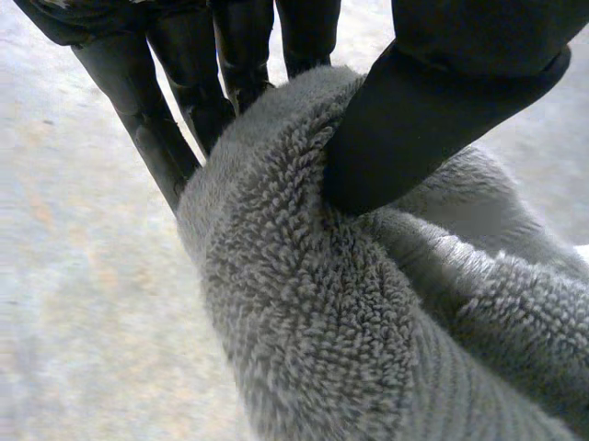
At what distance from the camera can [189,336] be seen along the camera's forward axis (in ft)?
2.148

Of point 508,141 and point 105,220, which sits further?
point 508,141

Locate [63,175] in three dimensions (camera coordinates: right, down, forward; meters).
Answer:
(-0.420, -0.088, 0.648)

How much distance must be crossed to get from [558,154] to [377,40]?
0.569 m

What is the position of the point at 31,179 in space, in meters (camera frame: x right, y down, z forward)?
(-0.467, -0.078, 0.634)

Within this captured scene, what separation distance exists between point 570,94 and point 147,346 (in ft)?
4.041

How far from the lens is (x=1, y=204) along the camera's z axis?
0.616 meters

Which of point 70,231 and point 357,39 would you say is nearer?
point 70,231

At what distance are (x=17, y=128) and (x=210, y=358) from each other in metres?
0.542

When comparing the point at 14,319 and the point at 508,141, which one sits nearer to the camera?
the point at 14,319

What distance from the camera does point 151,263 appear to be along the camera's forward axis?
661 mm

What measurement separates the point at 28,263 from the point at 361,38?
83.5cm

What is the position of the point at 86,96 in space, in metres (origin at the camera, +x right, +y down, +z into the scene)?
(-0.397, -0.241, 0.679)

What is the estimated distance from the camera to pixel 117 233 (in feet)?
2.147

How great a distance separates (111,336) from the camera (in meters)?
0.624

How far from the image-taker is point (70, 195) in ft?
2.117

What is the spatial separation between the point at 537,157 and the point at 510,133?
0.320 ft

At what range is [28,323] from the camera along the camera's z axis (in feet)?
1.958

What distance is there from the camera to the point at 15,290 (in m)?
0.600

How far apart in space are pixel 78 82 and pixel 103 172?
0.184 meters

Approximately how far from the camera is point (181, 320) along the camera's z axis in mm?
657
